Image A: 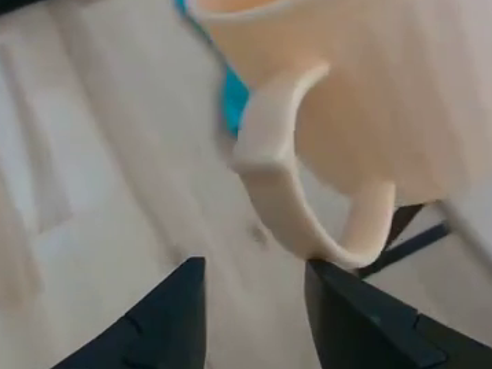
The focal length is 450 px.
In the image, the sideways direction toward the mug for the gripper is right.
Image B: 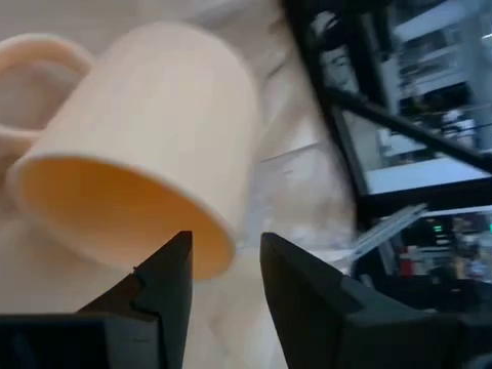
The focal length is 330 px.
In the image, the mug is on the left.
